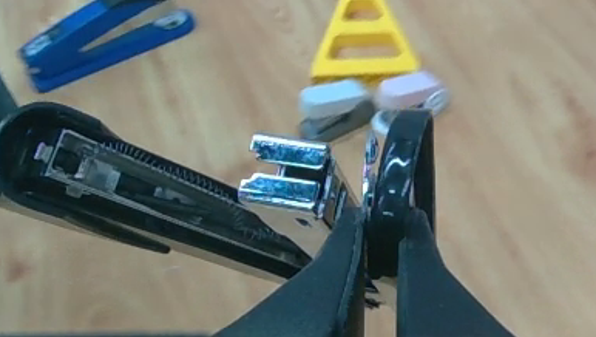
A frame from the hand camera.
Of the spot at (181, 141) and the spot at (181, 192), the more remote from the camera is the spot at (181, 141).
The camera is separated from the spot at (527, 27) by 61.8 centimeters.
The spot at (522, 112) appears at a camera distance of 55.1 centimeters.
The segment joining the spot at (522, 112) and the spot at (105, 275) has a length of 35.1 centimeters.
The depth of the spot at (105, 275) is 49.7 centimeters.
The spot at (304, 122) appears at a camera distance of 55.7 centimeters.
